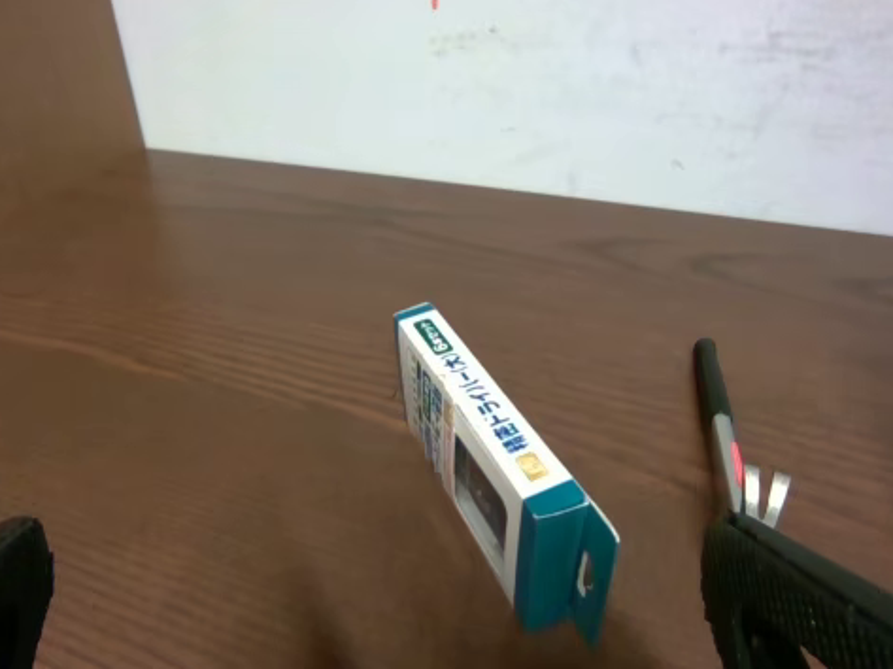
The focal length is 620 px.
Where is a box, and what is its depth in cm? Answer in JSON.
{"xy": [542, 530], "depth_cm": 20.7}
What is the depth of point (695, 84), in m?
0.511
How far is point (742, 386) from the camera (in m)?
0.371
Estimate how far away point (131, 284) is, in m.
0.475
